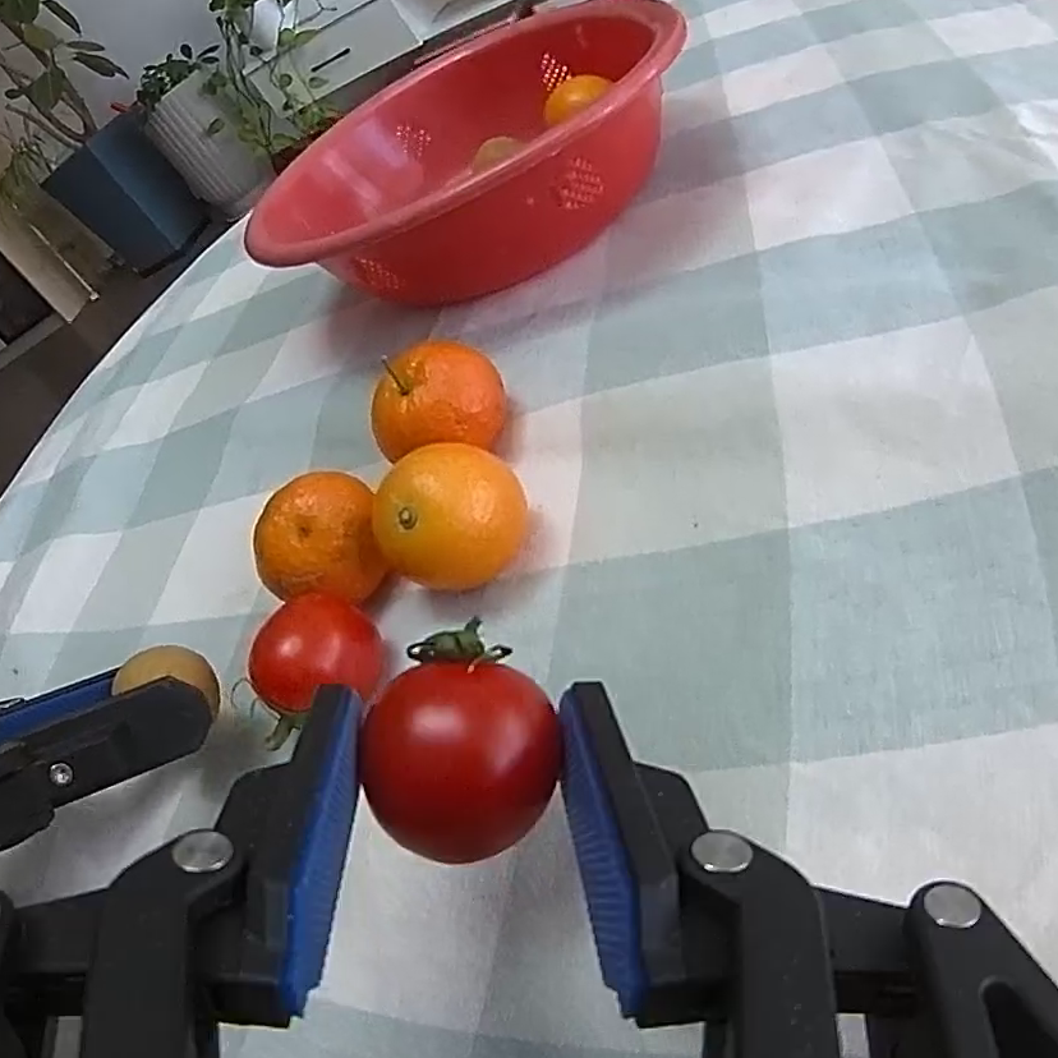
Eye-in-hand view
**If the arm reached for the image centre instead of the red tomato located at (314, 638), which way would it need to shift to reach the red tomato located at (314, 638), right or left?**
left

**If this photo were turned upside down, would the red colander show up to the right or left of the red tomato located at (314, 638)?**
left

